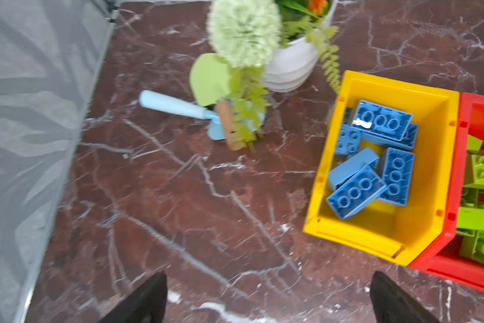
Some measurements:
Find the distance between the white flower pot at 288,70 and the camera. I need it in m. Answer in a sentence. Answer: The camera sees the white flower pot at 288,70 at a depth of 0.254 m.
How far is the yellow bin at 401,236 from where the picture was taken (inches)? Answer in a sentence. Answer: The camera is separated from the yellow bin at 401,236 by 9.6 in.
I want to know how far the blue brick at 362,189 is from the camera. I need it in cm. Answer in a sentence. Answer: The range from the camera to the blue brick at 362,189 is 24.5 cm.
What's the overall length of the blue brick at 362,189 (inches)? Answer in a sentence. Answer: Based on the photo, the length of the blue brick at 362,189 is estimated at 2.5 in.
